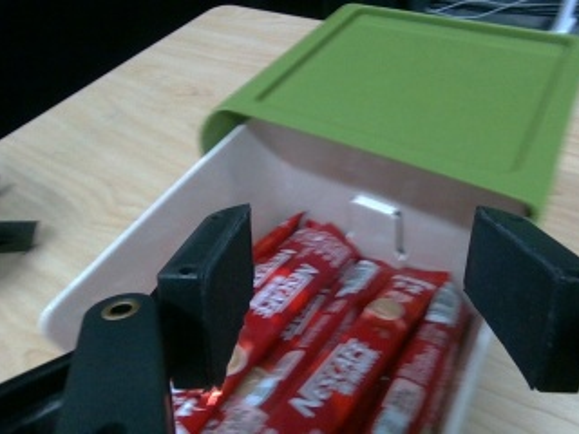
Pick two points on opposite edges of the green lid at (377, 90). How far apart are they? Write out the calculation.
Actual span ≈ 13.5 cm
Edges: (269, 68), (565, 128)
Span in the image = sqrt((565 - 269)^2 + (128 - 68)^2) = 302 px
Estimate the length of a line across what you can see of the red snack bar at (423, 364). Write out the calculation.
Actual span ≈ 1.6 cm
Edges: (402, 354), (440, 372)
Span in the image = sqrt((440 - 402)^2 + (372 - 354)^2) = 42 px
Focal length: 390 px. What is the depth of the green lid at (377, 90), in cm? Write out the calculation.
Depth = focal length * actual span / span in the image = 390 * 13.5 / 302 = 17.4 cm
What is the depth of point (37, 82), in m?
0.79
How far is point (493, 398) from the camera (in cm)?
20.7
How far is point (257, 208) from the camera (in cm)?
22.0
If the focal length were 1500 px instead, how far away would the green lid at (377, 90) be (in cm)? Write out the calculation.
Depth = focal length * actual span / span in the image = 1500 * 13.5 / 302 = 67.1 cm
